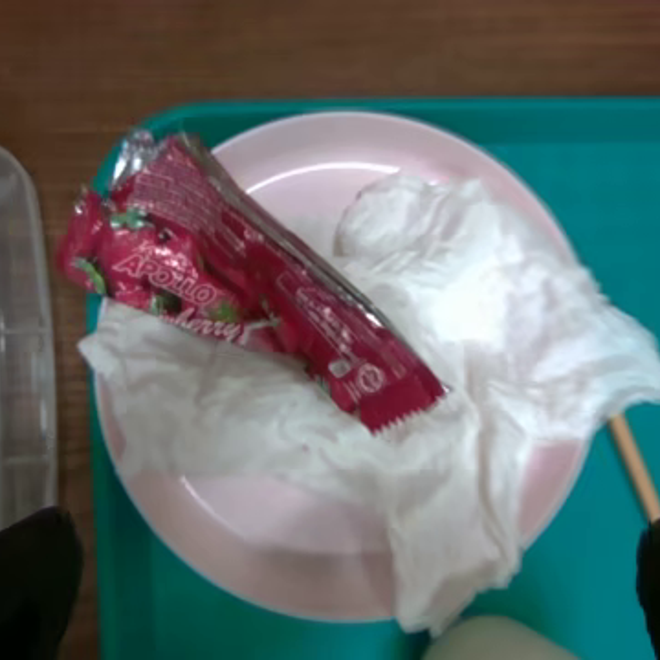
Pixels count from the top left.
**how far away is the teal tray located at [644, 167] from the camera in this shot
Give it in metres.**
0.260 m

**To line the tool tip up with the teal tray located at [644, 167], do you move up or down in the image?**
Up

**How far left or right should I steer the arm to line up with the plate located at [290, 547]? Give it in metres.**
0.027 m left

**Approach-axis distance from fingertips to the plate located at [290, 547], please. Give it in metres.**
0.095 m

**For the next grasp on the teal tray located at [644, 167], shift left or shift right?**
Right

